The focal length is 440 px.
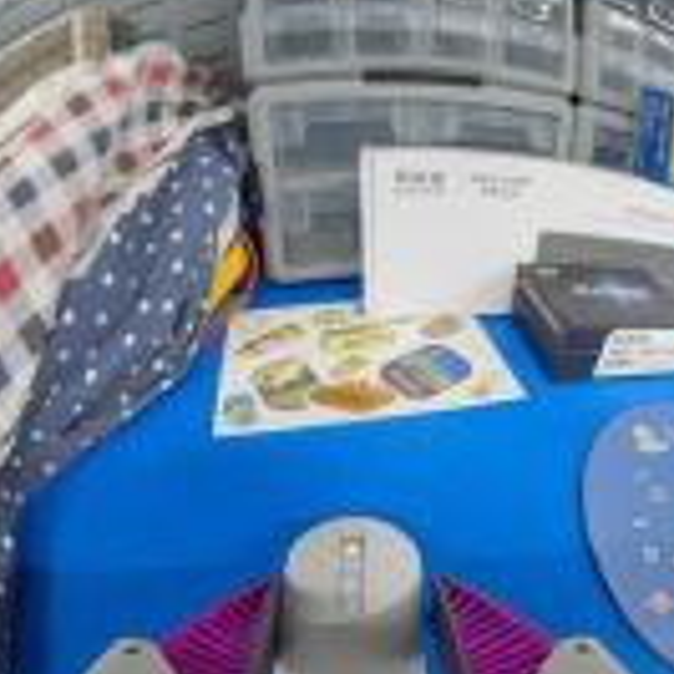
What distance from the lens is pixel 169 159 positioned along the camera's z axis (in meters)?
0.295

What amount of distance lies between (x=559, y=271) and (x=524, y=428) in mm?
146

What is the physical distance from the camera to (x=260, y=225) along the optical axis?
393 mm

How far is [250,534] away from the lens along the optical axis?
21.1 centimetres

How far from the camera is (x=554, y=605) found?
16.4 cm

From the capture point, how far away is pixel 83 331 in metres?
0.247

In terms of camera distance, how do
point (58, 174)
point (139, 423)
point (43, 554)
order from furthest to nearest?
point (139, 423)
point (58, 174)
point (43, 554)

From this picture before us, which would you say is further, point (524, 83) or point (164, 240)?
point (524, 83)

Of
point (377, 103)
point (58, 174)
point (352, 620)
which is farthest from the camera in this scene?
point (377, 103)

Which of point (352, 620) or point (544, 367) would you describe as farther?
point (544, 367)

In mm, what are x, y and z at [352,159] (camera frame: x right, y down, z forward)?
(12, -151, 353)

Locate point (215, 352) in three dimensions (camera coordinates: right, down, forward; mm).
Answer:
(-98, 10, 348)

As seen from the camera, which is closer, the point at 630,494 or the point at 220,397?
the point at 630,494

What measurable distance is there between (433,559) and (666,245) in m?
0.362

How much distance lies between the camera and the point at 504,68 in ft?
1.012

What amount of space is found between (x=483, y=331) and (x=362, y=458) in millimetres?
164

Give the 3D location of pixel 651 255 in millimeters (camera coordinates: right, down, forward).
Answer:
(292, -90, 336)

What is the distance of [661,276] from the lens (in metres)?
0.349

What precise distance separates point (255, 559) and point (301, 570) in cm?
8.2

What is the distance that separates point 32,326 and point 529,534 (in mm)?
304

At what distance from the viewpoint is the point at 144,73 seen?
0.975ft

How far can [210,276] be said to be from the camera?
0.318m

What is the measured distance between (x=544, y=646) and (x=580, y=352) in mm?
239
